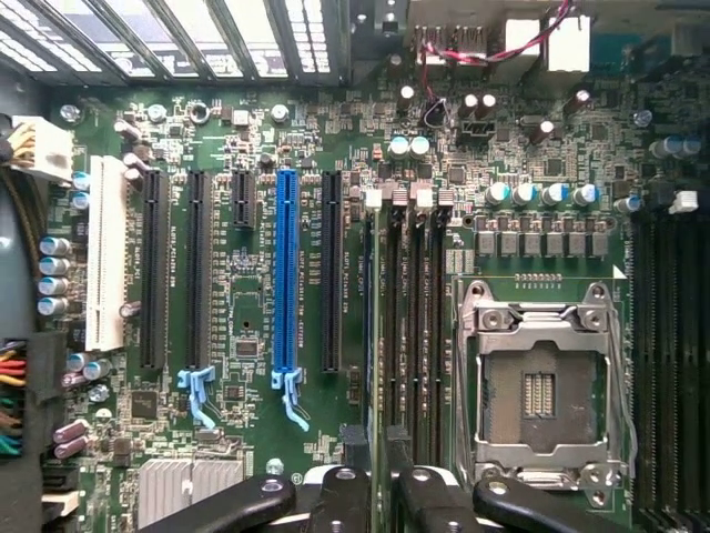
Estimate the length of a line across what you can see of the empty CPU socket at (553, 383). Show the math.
True size ≈ 6.3 cm
Edges: (475, 386), (609, 382)
Size in the image = √((609 - 475)² + (386 - 382)²) = 134 px
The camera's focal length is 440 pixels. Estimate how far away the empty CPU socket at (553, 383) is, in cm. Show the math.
Depth = focal length · true size / size in the image = 440 · 6.3 / 134 = 20.7 cm
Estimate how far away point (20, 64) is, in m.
0.19
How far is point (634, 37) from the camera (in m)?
0.19
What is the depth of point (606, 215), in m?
0.20
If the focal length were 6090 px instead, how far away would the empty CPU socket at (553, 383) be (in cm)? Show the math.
Depth = focal length · true size / size in the image = 6090 · 6.3 / 134 = 286.3 cm
